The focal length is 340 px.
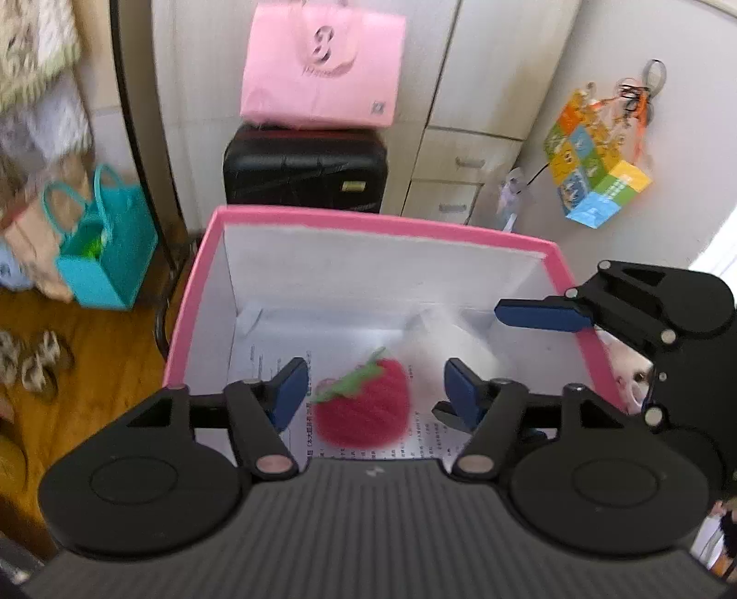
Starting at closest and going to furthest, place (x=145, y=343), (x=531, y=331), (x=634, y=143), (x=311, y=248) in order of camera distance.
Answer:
(x=311, y=248), (x=531, y=331), (x=634, y=143), (x=145, y=343)

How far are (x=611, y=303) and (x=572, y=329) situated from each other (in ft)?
0.10

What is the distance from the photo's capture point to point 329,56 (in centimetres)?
56.6

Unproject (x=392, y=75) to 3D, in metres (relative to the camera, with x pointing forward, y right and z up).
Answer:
(0.605, 0.041, 0.422)

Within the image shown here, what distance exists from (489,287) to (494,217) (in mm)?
894

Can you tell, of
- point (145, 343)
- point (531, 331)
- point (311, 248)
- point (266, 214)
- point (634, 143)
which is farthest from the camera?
point (145, 343)

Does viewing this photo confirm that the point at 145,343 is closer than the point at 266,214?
No

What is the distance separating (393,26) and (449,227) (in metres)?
0.62

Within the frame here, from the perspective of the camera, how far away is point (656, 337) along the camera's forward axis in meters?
0.11

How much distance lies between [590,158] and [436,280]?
0.61m

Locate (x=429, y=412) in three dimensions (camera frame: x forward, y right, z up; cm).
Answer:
(21.8, 3.8, -8.6)

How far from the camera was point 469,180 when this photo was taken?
1.04 meters

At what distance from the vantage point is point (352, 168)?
67.3 centimetres

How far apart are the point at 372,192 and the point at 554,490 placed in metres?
0.72

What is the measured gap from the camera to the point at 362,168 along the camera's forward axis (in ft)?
2.23

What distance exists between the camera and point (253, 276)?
0.656 feet

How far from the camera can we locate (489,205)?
1.04m

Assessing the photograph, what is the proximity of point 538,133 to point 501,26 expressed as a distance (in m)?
0.36

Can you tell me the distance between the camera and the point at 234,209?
159 mm

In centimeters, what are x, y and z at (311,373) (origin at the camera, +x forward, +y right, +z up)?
(22.4, -4.1, -6.1)

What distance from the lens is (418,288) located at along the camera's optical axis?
21.8 cm

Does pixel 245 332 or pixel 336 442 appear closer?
pixel 336 442

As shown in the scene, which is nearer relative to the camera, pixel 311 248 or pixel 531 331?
pixel 311 248
